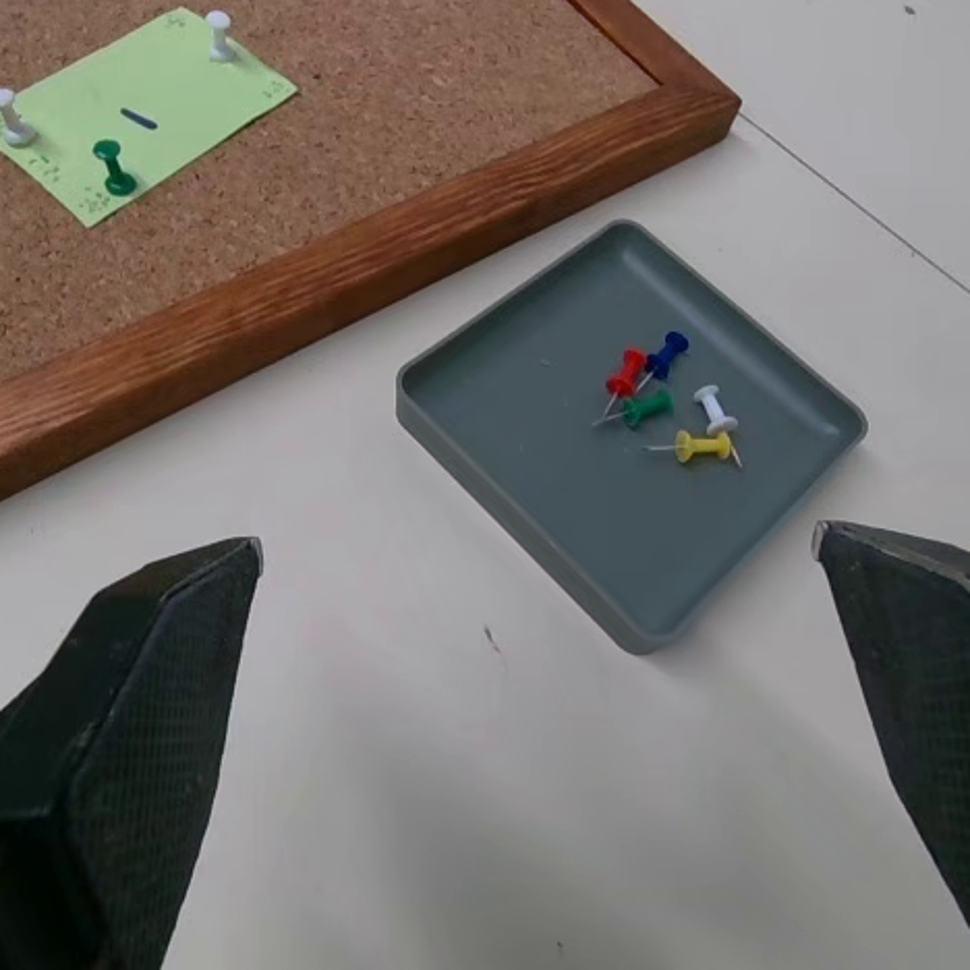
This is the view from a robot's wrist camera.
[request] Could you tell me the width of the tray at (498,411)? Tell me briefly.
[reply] I'd estimate 9.2 centimetres.
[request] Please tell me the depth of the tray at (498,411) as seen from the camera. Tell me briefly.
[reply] It's 21.4 centimetres away.
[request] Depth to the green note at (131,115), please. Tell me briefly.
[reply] The camera is 22.7 centimetres from the green note at (131,115).
